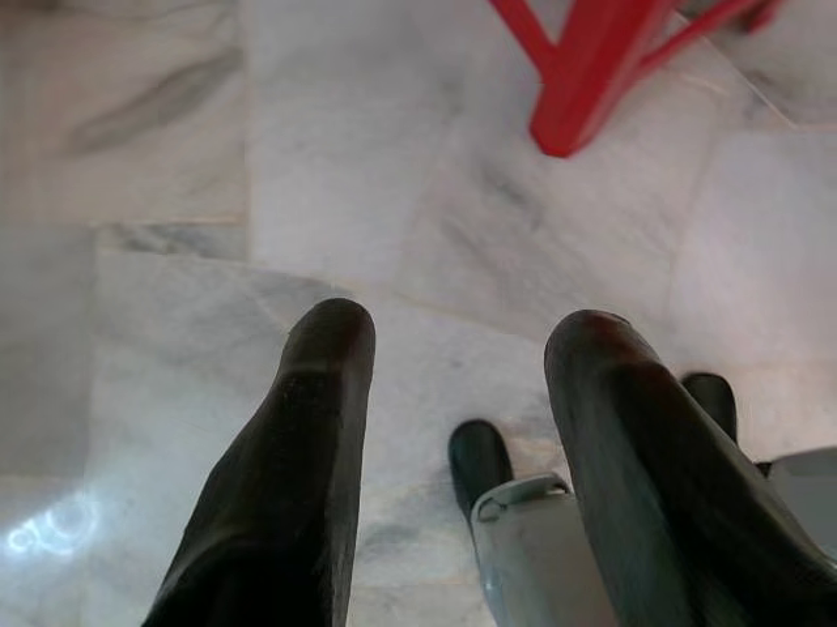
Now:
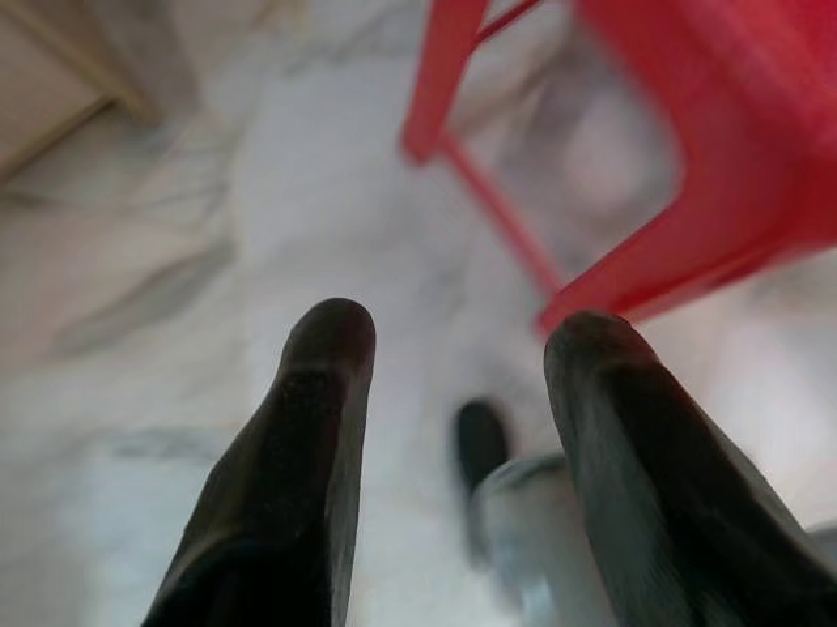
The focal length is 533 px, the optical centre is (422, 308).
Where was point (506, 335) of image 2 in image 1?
[500, 143]
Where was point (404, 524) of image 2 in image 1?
[391, 315]
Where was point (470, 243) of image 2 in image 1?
[470, 55]
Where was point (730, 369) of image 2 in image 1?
[717, 188]
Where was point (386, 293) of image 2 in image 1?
[386, 97]
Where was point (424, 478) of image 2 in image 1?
[412, 273]
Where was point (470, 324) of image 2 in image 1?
[465, 131]
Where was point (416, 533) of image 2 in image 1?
[402, 324]
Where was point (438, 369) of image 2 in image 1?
[432, 171]
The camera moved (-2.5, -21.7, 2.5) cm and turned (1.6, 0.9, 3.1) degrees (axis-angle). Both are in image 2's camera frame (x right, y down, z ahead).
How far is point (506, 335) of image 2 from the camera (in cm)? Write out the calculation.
Same point in image 1: (500, 143)
Lens distortion: small
Without the rotation = (500, 143) rotated by (-1.6, -0.9, -3.1) degrees = (482, 156)
Parallax in y = 156 - 335 = -179 px
Pixels from centre = 156 - 308 = -152 px
Depth = (focal length × move down - pixels from centre × move ahead) / parallax = (533 × (-21.7) - (-152) × 2.5) / (-179) = (-11566.1 - (-380)) / (-179) = -11186.1 / (-179) = 62.5 cm
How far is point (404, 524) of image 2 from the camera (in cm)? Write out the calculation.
Same point in image 1: (391, 315)
Lens distortion: small
Without the rotation = (391, 315) rotated by (-1.6, -0.9, -3.1) degrees = (383, 332)
Parallax in y = 332 - 524 = -192 px
Pixels from centre = 332 - 308 = 24 px
Depth = (focal length × move down - pixels from centre × move ahead) / parallax = (533 × (-21.7) - 24 × 2.5) / (-192) = (-11566.1 - 60) / (-192) = -11626.1 / (-192) = 60.6 cm
